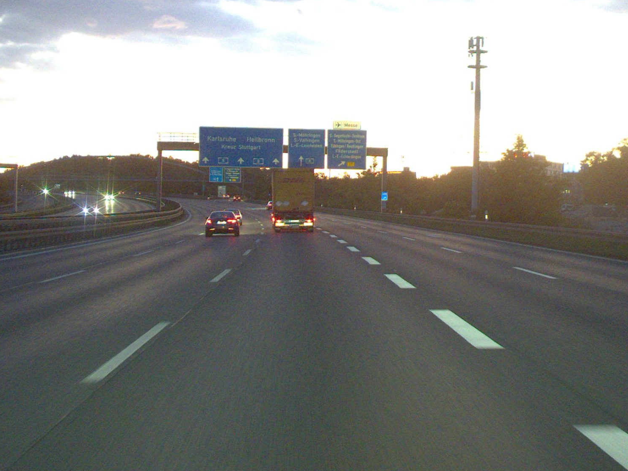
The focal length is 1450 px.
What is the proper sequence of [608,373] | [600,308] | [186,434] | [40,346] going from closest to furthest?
[186,434] < [608,373] < [40,346] < [600,308]

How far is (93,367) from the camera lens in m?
13.7

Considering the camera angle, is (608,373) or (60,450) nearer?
(60,450)

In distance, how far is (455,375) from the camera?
42.3 feet

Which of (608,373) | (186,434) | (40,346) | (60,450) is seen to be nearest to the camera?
(60,450)

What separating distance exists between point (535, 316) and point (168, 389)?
8.73 metres

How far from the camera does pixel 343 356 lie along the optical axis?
565 inches

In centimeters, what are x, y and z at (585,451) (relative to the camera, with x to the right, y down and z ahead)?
(168, 133, 898)

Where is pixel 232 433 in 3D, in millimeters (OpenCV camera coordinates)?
(-549, 1329, 9780)

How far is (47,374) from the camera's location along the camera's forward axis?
13088 millimetres

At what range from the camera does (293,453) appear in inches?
350

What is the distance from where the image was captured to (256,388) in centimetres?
1207

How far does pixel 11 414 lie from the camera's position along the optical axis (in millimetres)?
10599

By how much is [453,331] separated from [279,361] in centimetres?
395

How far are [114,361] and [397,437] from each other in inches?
210

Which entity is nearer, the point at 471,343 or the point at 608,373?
the point at 608,373

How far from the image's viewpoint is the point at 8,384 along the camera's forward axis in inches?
487

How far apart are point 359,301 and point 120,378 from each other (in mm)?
10314

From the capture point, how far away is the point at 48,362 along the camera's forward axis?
557 inches

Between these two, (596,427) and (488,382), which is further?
(488,382)

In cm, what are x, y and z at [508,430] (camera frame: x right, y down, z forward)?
(132, 132, 984)

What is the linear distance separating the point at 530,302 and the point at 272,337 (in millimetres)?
7212

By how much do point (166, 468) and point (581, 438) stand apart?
2.77 m
